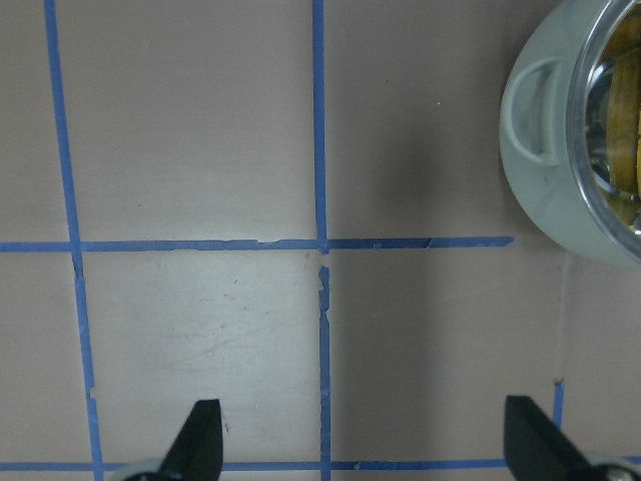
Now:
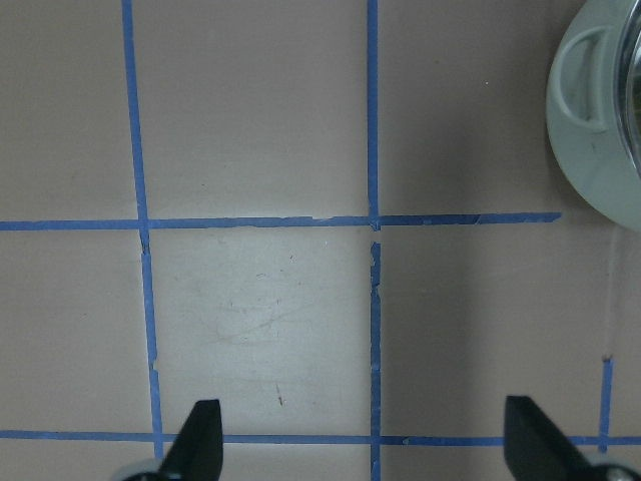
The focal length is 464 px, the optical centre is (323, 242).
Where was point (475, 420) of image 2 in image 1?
[426, 444]
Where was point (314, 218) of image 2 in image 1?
[260, 242]
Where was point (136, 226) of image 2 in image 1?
[68, 249]
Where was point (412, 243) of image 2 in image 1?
[362, 267]
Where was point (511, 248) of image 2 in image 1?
[463, 272]
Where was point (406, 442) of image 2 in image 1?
[357, 467]
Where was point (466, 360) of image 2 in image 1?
[417, 385]
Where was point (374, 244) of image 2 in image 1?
[322, 267]
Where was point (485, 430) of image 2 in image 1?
[437, 454]
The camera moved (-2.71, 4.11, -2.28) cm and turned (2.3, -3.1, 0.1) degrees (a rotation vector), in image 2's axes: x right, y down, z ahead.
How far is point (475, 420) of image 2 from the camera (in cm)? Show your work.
Match in image 1: (426, 444)
Lens distortion: small
Corrected for the turn = (426, 444) rotated by (-2.3, 3.1, -0.1) degrees = (455, 469)
Shift in y = 469 − 420 = 49 px
Pixels from centre = 469 − 242 = 227 px
Depth = (focal length × move down − pixels from centre × move ahead) / shift = (464 × 4.11 − 227 × (-2.28)) / 49 = (1907.04 − (-517.56)) / 49 = 2424.6 / 49 = 49.5 cm
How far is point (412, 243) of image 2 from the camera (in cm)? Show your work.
Match in image 1: (362, 267)
Lens distortion: small
Corrected for the turn = (362, 267) rotated by (-2.3, 3.1, -0.1) degrees = (388, 286)
Shift in y = 286 − 243 = 43 px
Pixels from centre = 286 − 242 = 44 px
Depth = (focal length × move down − pixels from centre × move ahead) / shift = (464 × 4.11 − 44 × (-2.28)) / 43 = (1907.04 − (-100.32)) / 43 = 2007.36 / 43 = 46.7 cm
